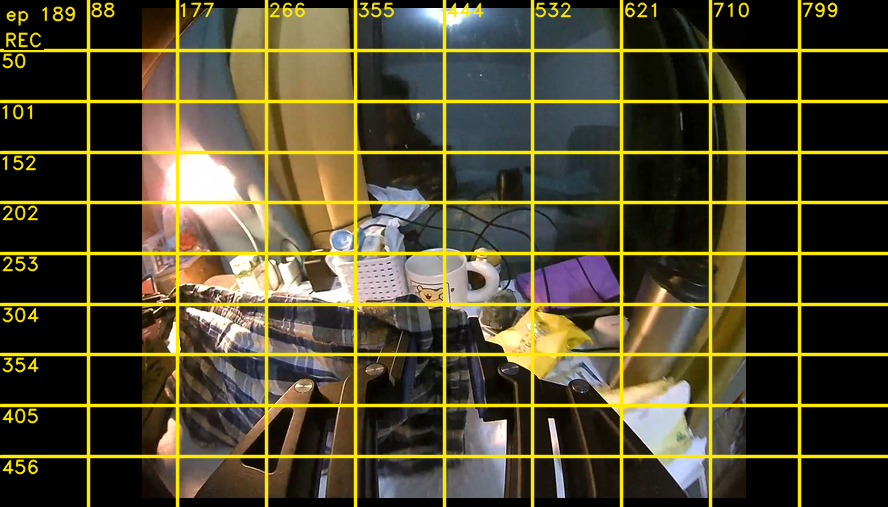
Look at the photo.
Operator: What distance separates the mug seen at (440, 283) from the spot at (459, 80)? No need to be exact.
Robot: 357 mm
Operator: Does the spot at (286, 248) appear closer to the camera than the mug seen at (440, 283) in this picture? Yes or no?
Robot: no
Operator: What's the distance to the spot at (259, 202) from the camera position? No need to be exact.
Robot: 306 mm
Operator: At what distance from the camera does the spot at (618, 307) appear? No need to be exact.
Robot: 297 mm
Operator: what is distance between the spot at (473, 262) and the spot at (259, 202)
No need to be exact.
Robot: 391 mm
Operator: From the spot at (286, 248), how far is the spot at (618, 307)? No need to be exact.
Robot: 615 mm
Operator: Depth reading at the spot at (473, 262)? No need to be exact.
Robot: 354 mm
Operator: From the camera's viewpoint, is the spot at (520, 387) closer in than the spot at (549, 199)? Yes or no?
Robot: yes
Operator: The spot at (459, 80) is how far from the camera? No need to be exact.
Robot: 321 mm
